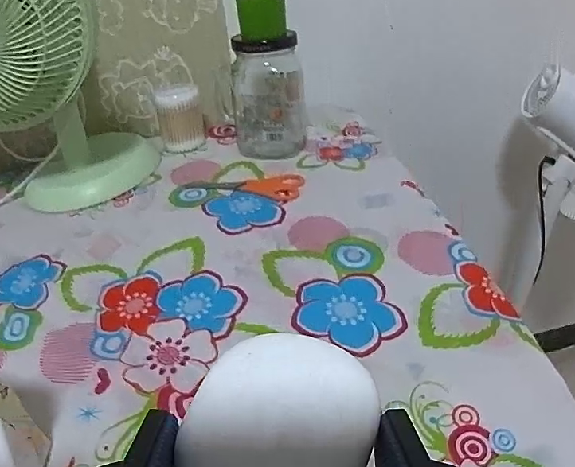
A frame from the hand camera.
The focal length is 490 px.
<question>So how far away from us is the spot at (168, 312) in this picture? Use mm. No need to be exact. Just the number.</question>
<answer>357</answer>
<question>Judging by depth only, is the spot at (97, 415) nearer to the viewer than the spot at (25, 299)? Yes or no?</question>
<answer>Yes.</answer>
<question>What is the direct line distance between the spot at (53, 257) and the spot at (168, 312)? Use mm. No need to be exact. Just the number.</question>
<answer>158</answer>
<question>Can you tell if the spot at (369, 413) is more than 59 millimetres away from the camera? Yes or no?</question>
<answer>Yes.</answer>
<question>Where along the depth axis is the spot at (345, 229), counting from the camera? Use mm. No need to be exact. Just the number.</question>
<answer>434</answer>
